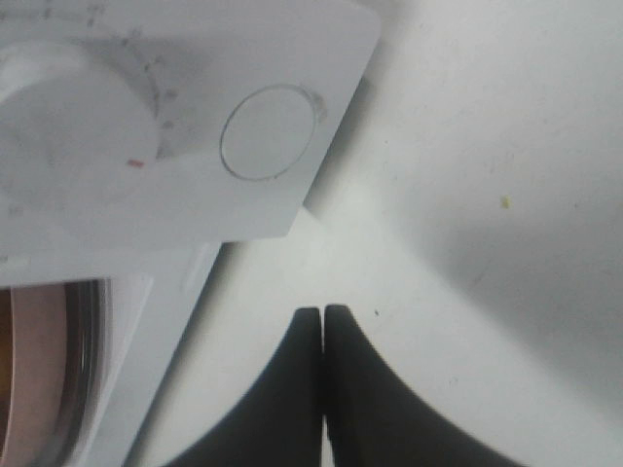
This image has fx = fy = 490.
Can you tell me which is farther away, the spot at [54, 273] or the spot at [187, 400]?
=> The spot at [187, 400].
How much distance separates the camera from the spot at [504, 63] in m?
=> About 0.145 m.
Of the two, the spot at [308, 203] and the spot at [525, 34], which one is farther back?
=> The spot at [308, 203].
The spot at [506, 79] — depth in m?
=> About 0.145 m.
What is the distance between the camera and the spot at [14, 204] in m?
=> About 0.124 m.
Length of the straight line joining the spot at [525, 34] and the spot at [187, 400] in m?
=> About 0.233 m.
